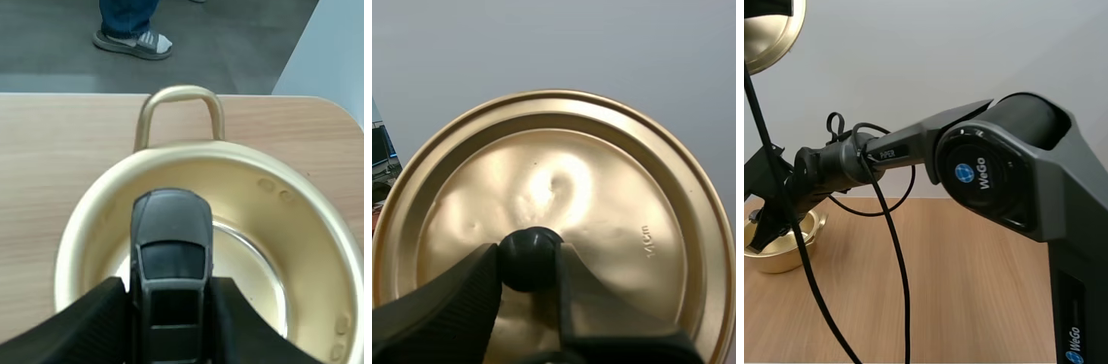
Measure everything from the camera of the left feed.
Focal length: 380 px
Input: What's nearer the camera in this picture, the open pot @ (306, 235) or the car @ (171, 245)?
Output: Between the open pot @ (306, 235) and the car @ (171, 245), the one that comes first in depth is the car.
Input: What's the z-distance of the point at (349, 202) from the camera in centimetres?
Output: Seen from the camera, the point at (349, 202) lies at a depth of 31.5cm.
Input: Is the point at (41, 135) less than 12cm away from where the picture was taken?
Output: No
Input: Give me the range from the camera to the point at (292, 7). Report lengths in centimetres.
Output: Seen from the camera, the point at (292, 7) lies at a depth of 189.0cm.
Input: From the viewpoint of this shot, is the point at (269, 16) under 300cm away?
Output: Yes
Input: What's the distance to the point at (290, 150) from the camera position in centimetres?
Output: Seen from the camera, the point at (290, 150) lies at a depth of 33.2cm.
